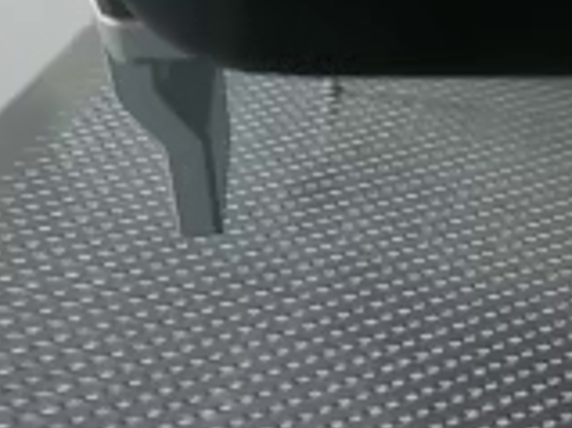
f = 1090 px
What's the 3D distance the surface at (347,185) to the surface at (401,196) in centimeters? Approximately 4.5 centimetres
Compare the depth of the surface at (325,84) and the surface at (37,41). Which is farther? The surface at (37,41)
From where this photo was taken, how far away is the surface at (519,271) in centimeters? Approximately 82.5 centimetres
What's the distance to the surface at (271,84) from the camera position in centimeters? Approximately 101.2 centimetres
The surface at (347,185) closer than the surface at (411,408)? No
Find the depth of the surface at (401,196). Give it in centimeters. Approximately 89.1 centimetres
